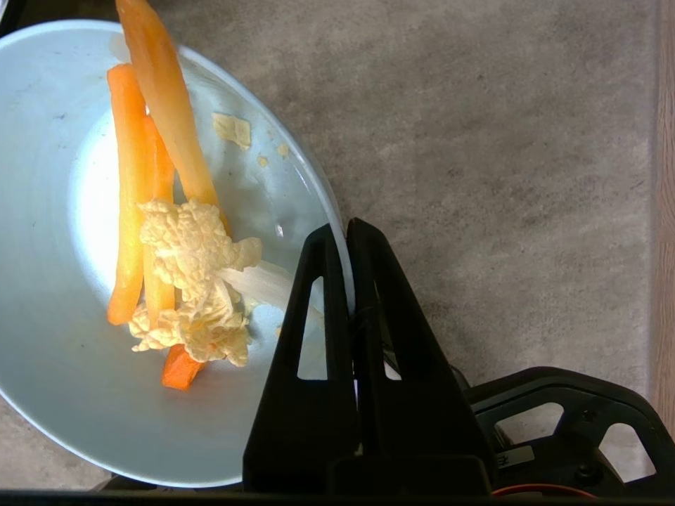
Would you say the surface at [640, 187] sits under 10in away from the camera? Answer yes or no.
No

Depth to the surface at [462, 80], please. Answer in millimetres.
645mm from the camera.

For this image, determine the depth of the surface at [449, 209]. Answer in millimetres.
About 707mm from the camera.

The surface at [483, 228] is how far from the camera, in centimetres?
The surface at [483, 228] sits about 71.3cm away.

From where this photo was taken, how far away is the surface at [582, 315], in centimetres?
I'd say 74.8cm.

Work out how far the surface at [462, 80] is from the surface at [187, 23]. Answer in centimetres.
Roughly 40.5cm in a straight line.

